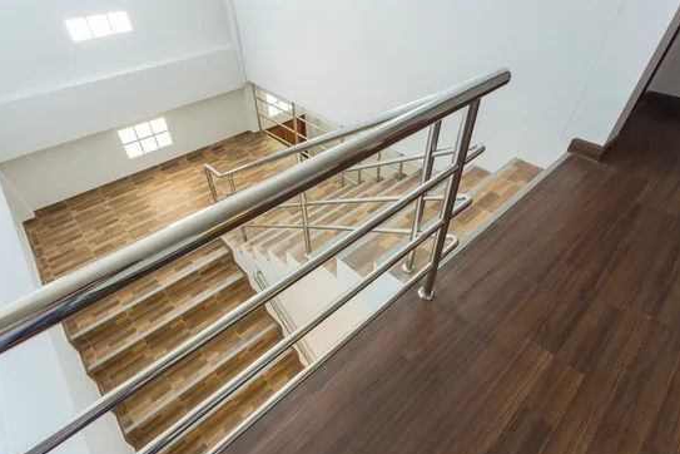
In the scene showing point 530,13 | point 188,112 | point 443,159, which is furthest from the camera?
point 188,112

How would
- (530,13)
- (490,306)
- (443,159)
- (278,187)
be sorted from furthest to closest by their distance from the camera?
1. (443,159)
2. (530,13)
3. (490,306)
4. (278,187)

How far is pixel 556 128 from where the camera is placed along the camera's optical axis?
2339 mm

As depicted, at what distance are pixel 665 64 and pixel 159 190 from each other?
5.90 m

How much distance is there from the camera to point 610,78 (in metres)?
2.00

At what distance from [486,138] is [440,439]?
2372mm

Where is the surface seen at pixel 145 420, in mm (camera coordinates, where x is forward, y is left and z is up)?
(3399, 1820, -1809)

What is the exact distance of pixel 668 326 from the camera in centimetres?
127

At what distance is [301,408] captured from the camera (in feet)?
3.38

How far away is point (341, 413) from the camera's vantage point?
102 centimetres

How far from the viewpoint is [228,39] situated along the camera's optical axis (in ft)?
18.8

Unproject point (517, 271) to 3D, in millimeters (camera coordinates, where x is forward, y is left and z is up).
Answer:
(1447, -695, -173)

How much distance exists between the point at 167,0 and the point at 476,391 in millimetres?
6066

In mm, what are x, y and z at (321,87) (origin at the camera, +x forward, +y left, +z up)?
(4423, 234, 1711)

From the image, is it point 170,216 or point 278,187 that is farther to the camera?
point 170,216

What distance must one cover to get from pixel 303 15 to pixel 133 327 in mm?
3949

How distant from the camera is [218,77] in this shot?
19.3ft

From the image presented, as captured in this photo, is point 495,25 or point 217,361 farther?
point 217,361

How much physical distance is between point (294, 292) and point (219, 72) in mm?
4363

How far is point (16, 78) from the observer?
433cm

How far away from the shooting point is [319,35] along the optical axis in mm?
4041

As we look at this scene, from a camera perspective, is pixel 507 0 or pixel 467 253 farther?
pixel 507 0

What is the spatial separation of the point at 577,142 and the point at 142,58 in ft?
18.1
